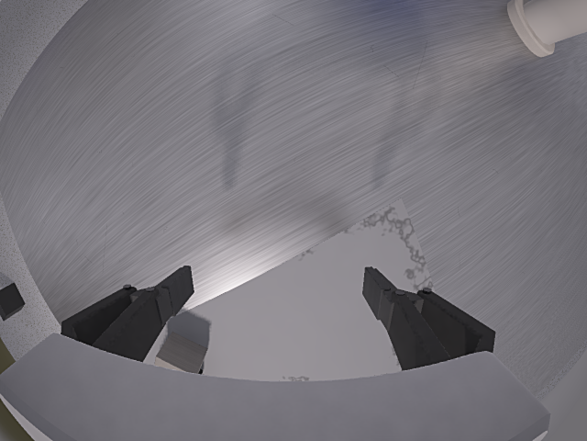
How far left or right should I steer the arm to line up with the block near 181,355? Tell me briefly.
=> My estimate is 9.9cm left.
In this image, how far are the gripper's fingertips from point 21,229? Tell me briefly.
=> Distance is 39.4cm.
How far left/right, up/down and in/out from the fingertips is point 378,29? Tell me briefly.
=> It needs 8.6cm right, 20.0cm up and 5.5cm forward.
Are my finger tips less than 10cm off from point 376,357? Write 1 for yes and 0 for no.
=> 0
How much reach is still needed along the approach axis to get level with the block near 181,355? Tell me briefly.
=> 3.7cm or so.
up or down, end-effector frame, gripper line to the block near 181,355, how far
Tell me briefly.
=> That's 10.2cm down, gripper frame.
